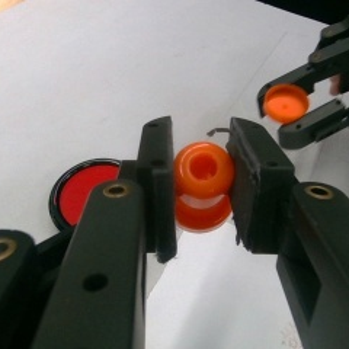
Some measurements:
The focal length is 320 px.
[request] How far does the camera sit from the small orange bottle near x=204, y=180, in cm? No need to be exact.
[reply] Approx. 10 cm
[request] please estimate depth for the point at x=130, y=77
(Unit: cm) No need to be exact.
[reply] Approx. 32 cm
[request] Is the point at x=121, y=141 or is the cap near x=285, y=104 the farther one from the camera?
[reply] The point at x=121, y=141
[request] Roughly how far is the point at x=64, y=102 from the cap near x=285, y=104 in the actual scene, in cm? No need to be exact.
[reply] Approx. 19 cm
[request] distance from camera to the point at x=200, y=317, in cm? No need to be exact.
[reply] Approx. 19 cm
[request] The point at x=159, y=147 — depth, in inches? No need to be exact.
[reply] Approx. 4 in
